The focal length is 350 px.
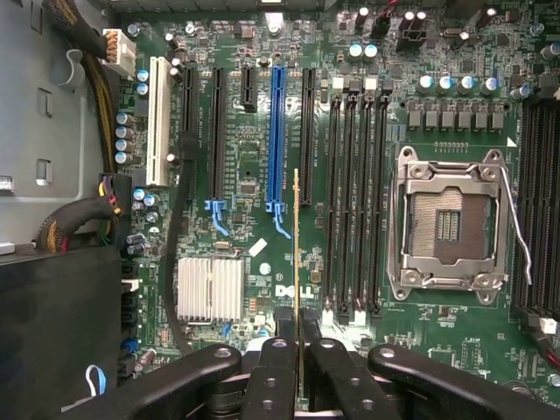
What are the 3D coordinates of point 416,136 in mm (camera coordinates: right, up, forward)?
(91, 52, 229)

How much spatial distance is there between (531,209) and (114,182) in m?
0.27

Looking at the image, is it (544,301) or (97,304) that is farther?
(544,301)

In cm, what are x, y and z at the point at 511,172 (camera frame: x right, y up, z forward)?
(15.3, 2.7, 22.4)

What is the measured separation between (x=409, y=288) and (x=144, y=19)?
26.3 cm

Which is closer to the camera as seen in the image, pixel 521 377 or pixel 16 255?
pixel 16 255

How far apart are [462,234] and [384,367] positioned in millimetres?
161

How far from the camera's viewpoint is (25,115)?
176mm

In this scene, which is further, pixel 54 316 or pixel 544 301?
pixel 544 301

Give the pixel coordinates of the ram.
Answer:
(297, 254)

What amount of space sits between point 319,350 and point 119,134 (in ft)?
0.67

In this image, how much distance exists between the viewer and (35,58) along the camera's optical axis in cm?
18.0

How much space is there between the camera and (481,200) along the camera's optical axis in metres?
0.22

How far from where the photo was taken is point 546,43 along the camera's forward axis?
221 mm

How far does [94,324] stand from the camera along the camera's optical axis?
19.5 cm

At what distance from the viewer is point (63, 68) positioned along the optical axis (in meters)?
0.20

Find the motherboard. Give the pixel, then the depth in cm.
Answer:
[254,174], 23.9 cm

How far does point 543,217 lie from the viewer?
0.722ft

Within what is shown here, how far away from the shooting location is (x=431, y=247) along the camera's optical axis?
0.746 ft

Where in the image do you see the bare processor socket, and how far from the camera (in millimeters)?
[451, 228], 227 millimeters
